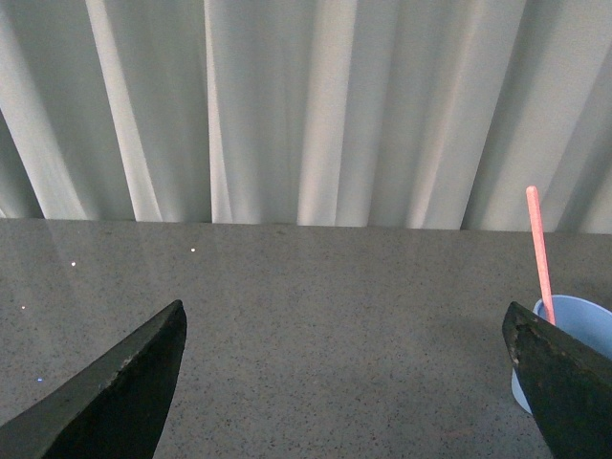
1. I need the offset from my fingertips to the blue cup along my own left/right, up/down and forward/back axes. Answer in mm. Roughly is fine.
252 millimetres to the right, 176 millimetres down, 189 millimetres forward
